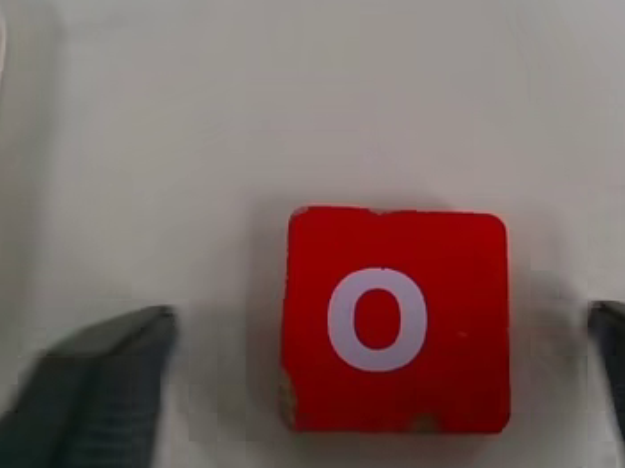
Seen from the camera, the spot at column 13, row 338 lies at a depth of 10 cm.
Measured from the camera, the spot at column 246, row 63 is 12 cm away.
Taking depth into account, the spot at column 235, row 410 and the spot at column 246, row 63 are 6 cm apart.
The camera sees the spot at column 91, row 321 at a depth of 11 cm.
